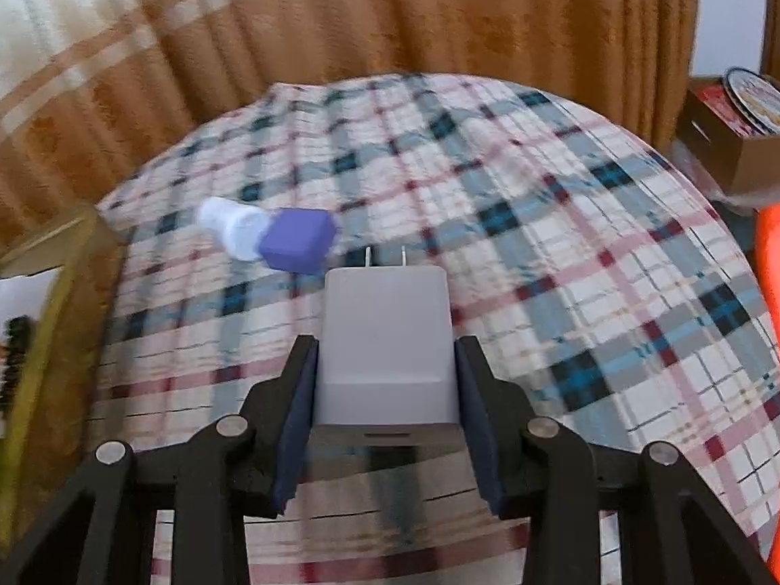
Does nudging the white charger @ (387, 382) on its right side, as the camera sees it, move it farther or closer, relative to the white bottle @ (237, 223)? closer
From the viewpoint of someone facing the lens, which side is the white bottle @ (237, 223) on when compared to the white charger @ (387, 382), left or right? right
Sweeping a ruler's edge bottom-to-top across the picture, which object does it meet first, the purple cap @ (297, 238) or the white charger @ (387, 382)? the white charger
